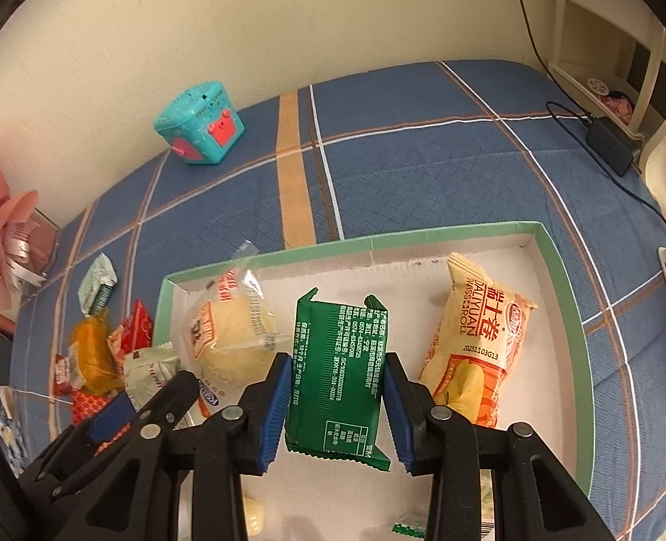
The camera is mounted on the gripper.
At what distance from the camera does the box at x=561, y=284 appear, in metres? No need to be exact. About 0.14 m.
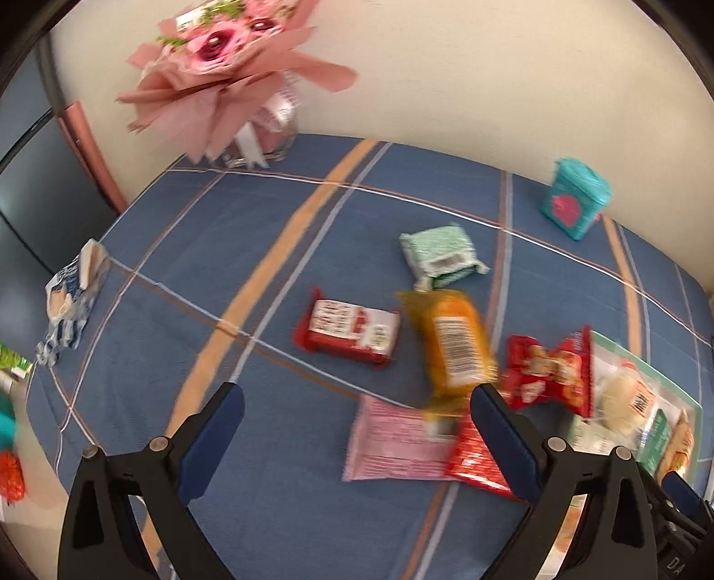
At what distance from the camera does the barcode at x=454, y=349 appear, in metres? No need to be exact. About 0.17 m.
